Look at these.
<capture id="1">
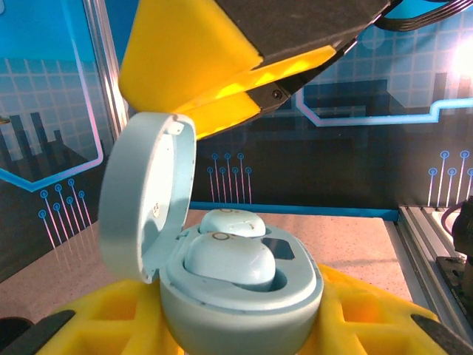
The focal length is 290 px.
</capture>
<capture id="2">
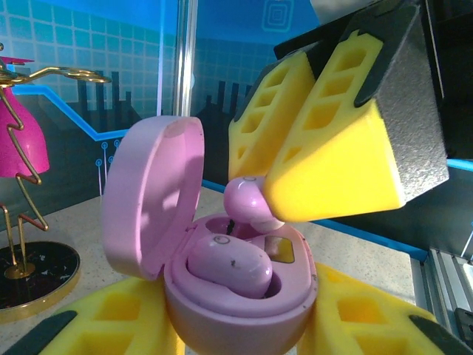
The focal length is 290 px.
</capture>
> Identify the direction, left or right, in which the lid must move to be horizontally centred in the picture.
Right.
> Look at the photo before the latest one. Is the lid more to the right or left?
Left.
